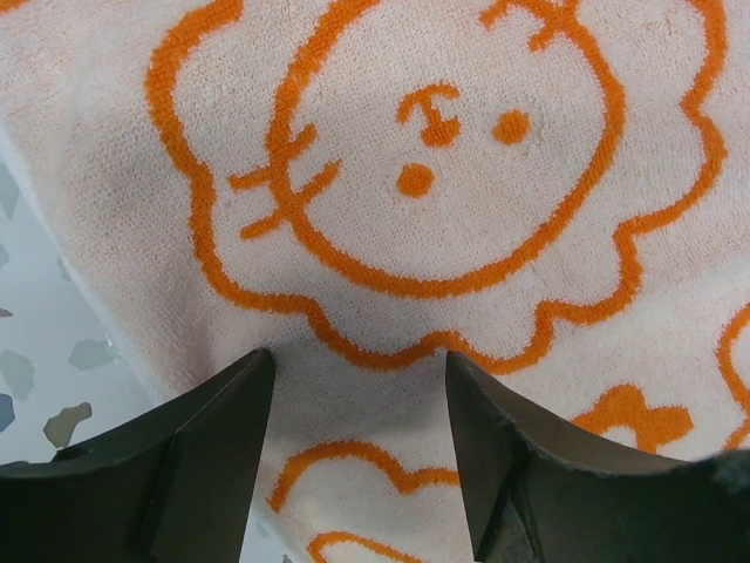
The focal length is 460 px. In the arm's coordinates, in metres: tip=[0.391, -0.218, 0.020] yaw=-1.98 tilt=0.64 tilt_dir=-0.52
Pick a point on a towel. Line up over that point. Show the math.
Towel: pixel (445, 176)
Spot straight below the gripper: (356, 355)
Error right in the image: about 0.028 m
Error up in the image: about 0.059 m
Image right, in the arm's axes = (cos(yaw), sin(yaw)) = (cos(-1.98), sin(-1.98)) = (-0.398, -0.917)
Image up, in the arm's axes = (-sin(yaw), cos(yaw)) = (0.917, -0.398)
Move = error right * image right + error up * image up = 0.028 * (-0.398, -0.917) + 0.059 * (0.917, -0.398) = (0.043, -0.049) m
New position = tip + move = (0.391, -0.218) + (0.043, -0.049) = (0.434, -0.267) m
Length of the move = sqrt(0.043^2 + (-0.049)^2) = 0.065 m
Lined up already (within 0.02 m)? 0.065 >= 0.02, so no
